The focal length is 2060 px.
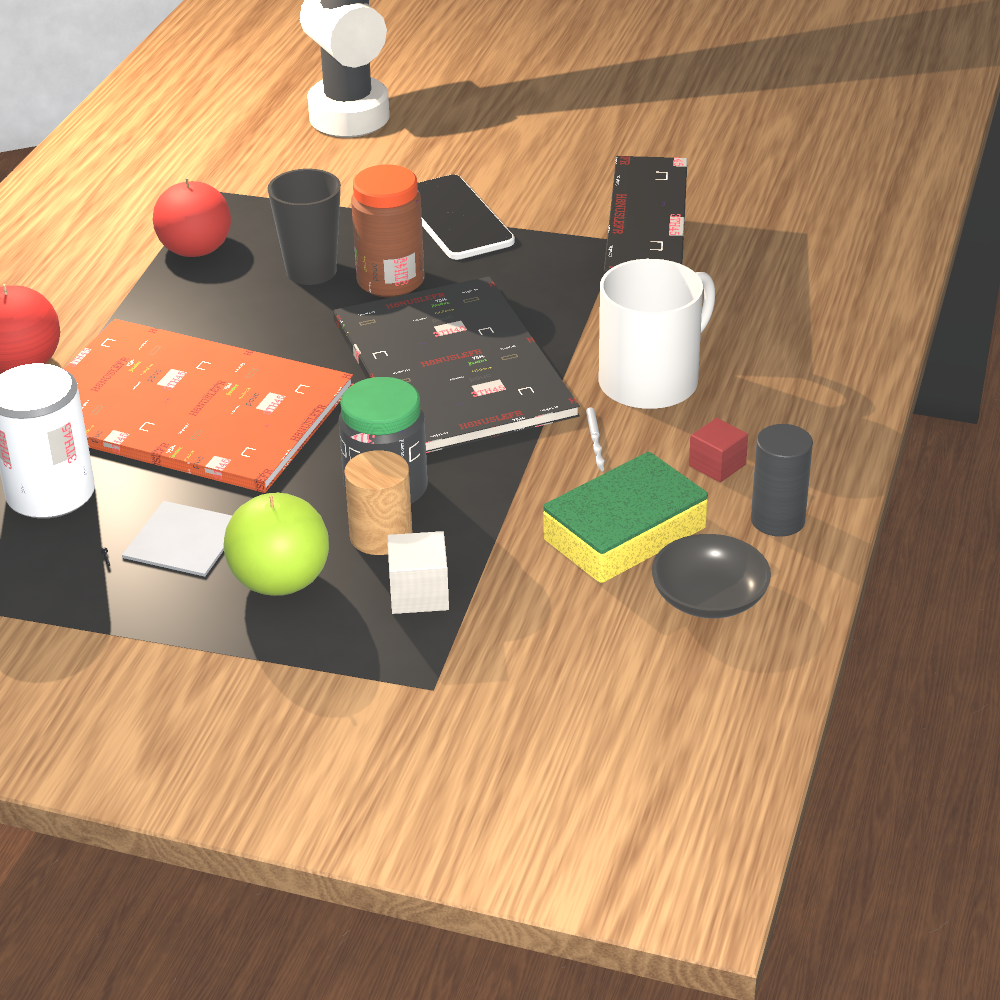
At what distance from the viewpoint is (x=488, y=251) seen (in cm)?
201.5

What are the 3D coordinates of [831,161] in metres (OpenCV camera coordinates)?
(0.346, -0.353, 2.147)

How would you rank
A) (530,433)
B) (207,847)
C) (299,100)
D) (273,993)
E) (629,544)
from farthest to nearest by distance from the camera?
(273,993) → (299,100) → (530,433) → (629,544) → (207,847)

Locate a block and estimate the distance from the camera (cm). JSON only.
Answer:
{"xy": [418, 572], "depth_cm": 157.6}

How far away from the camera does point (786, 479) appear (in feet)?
5.35

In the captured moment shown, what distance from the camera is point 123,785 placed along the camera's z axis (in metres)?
1.46

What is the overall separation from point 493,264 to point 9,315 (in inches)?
18.46

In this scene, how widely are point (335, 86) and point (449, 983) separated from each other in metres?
1.05

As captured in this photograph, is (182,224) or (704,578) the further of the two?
(182,224)

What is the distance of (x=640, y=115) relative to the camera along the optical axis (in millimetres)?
2233

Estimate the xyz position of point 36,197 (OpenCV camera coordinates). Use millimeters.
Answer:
(-477, -311, 2117)

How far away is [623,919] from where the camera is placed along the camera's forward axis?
1359mm

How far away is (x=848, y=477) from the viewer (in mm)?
1727

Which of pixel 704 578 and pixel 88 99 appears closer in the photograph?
pixel 704 578

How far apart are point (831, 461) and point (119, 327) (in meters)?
0.67

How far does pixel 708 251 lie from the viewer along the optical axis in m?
2.01

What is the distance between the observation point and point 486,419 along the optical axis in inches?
70.09

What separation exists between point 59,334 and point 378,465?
0.39 m
